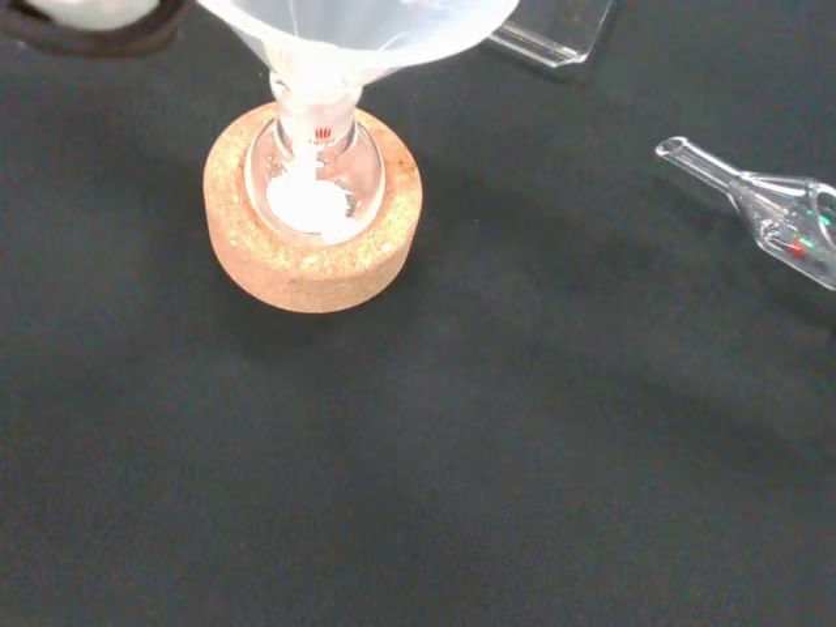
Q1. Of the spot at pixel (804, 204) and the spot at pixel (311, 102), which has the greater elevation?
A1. the spot at pixel (311, 102)

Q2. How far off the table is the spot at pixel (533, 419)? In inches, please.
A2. approx. 0.0 inches

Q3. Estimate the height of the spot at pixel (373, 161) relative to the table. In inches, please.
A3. approx. 1.7 inches

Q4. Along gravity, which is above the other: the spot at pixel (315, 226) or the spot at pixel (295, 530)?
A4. the spot at pixel (315, 226)

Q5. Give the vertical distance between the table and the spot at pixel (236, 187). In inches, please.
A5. approx. 1.2 inches

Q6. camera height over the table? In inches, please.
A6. approx. 10.8 inches

